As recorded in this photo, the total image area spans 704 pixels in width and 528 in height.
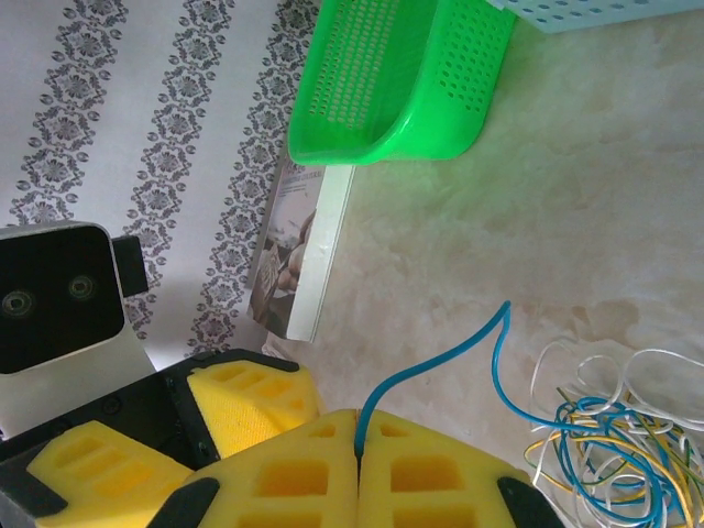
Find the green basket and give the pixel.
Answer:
[407,77]

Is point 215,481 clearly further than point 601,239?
No

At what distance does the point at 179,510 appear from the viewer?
0.06 m

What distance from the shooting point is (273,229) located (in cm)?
66.5

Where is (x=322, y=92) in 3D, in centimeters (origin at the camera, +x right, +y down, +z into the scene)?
(-3.5, -20.9, 51.4)

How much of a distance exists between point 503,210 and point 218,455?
0.27m

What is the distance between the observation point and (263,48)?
0.71 meters

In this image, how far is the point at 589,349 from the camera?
0.26m

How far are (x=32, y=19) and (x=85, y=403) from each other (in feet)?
2.09

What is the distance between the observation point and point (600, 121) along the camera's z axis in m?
0.28

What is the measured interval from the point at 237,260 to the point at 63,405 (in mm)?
593

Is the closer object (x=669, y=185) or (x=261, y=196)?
(x=669, y=185)

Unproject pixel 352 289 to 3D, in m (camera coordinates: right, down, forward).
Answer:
(0.000, 0.024, 0.502)

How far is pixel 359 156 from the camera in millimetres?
350

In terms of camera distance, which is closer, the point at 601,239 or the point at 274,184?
the point at 601,239

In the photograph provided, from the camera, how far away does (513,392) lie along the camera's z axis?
29.4 cm

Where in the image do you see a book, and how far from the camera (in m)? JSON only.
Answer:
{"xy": [303, 270], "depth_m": 0.540}

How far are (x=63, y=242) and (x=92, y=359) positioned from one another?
0.04m

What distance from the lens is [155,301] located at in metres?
0.67
